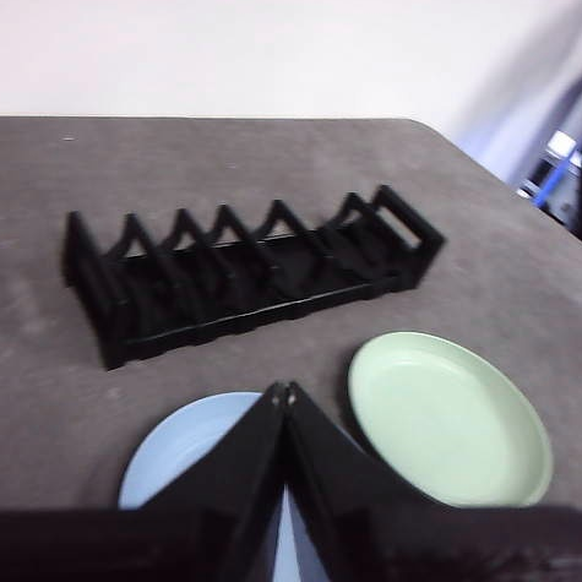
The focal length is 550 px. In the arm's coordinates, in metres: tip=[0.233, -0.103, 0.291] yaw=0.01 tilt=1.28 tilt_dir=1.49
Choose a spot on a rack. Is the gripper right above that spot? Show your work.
Rack: pixel (249, 270)
Spot straight below the gripper: below the picture
Offset right in the picture ≈ 0.030 m
Offset up in the picture ≈ 0.365 m
Picture right, in the arm's axes = (cos(yaw), sin(yaw)) = (cos(0.01), sin(0.01)) = (1.000, 0.010)
Picture up, in the arm's axes = (-sin(yaw), cos(yaw)) = (-0.010, 1.000)
Move = offset right · picture right + offset up · picture up = 0.030 · (1.000, 0.010) + 0.365 · (-0.010, 1.000) = (0.026, 0.365) m
Target = tip + move = (0.233, -0.103) + (0.026, 0.365) = (0.259, 0.262) m
Length of the move = √(0.026² + 0.365²) = 0.366 m
Lined up (within 0.02 m)? 0.366 ≥ 0.02, so no
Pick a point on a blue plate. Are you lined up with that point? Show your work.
Blue plate: pixel (189, 447)
Spot straight below the gripper: below the picture
Offset right in the picture ≈ 0.001 m
Offset up in the picture ≈ 0.174 m
Picture right, in the arm's axes = (cos(yaw), sin(yaw)) = (cos(0.01), sin(0.01)) = (1.000, 0.010)
Picture up, in the arm's axes = (-sin(yaw), cos(yaw)) = (-0.010, 1.000)
Move = offset right · picture right + offset up · picture up = 0.001 · (1.000, 0.010) + 0.174 · (-0.010, 1.000) = (-0.001, 0.174) m
Target = tip + move = (0.233, -0.103) + (-0.001, 0.174) = (0.232, 0.071) m
Length of the move = √((-0.001)² + 0.174²) = 0.174 m
Lined up (within 0.02 m)? 0.174 ≥ 0.02, so no
